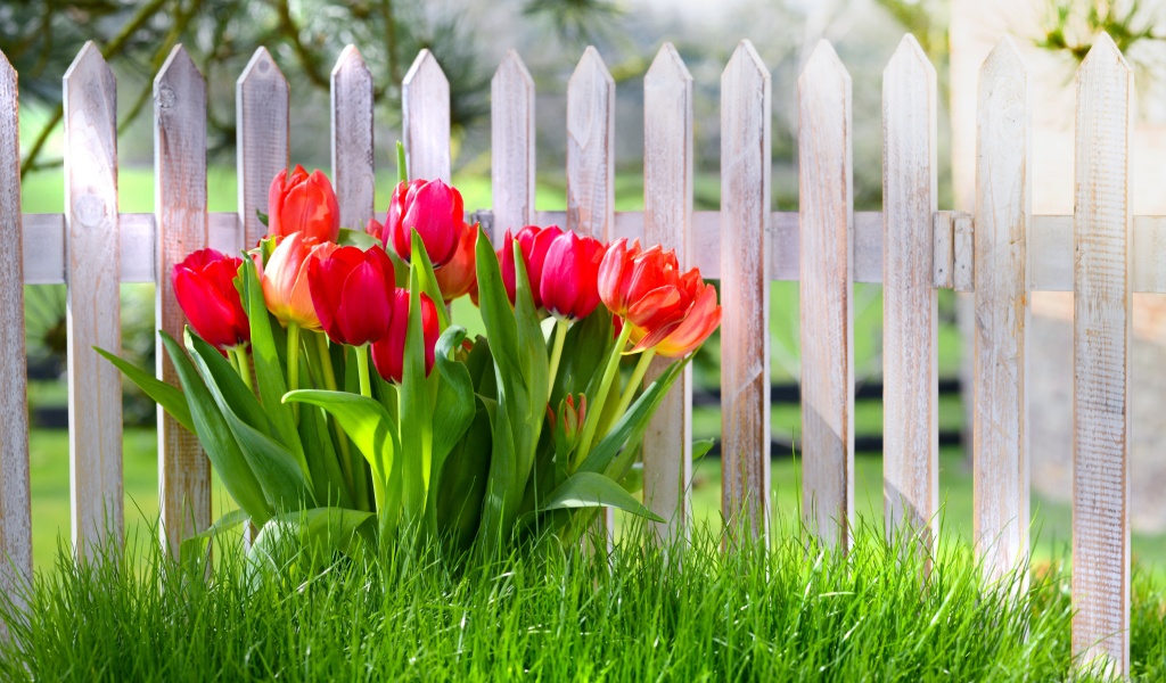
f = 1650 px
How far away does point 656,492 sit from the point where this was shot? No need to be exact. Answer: 124 cm.
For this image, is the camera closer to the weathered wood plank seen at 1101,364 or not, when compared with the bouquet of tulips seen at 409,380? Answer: No.
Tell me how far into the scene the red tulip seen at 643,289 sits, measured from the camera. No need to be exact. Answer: 101 cm.
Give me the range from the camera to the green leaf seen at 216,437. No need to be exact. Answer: 105 cm.
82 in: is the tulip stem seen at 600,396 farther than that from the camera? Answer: No.
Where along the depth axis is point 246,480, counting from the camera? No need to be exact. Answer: 105 cm.
